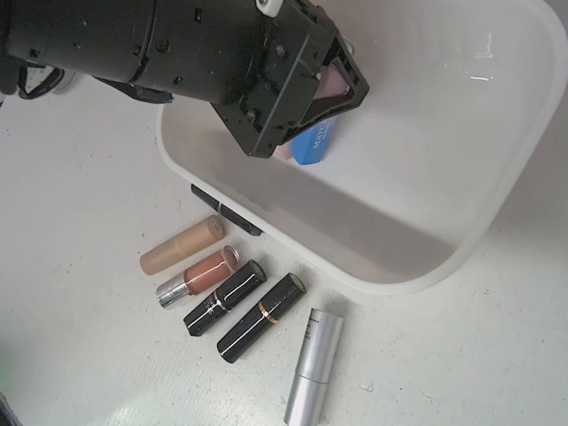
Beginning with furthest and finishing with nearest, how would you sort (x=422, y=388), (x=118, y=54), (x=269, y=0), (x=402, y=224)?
1. (x=402, y=224)
2. (x=422, y=388)
3. (x=269, y=0)
4. (x=118, y=54)

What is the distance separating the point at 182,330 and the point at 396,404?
17.5 centimetres

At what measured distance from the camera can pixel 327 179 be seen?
1.017ft

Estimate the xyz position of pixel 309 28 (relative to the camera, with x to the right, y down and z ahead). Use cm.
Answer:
(1.0, -7.8, 19.2)

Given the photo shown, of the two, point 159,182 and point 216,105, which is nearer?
point 216,105

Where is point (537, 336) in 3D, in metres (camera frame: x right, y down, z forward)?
(0.139, 0.065, 0.239)

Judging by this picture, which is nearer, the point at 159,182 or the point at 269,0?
the point at 269,0

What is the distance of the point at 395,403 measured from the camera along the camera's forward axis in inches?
10.14

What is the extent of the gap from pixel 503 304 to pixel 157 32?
0.231 meters

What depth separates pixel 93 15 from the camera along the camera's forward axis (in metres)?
0.148

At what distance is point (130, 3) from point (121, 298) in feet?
0.914

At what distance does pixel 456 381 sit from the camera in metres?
0.247

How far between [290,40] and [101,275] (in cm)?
29.5

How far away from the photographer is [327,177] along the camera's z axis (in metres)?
0.310

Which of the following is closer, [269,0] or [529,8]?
[269,0]

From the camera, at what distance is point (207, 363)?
0.316 metres

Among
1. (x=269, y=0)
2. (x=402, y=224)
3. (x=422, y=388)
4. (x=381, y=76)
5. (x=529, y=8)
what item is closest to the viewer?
(x=269, y=0)

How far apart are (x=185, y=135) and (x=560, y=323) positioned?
0.919 feet

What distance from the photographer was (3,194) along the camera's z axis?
48.3cm

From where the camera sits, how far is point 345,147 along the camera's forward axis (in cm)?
31.0

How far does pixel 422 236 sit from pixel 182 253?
0.190 m

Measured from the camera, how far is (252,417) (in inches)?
11.45

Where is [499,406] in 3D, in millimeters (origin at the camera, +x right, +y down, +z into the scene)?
(119, 103, 237)
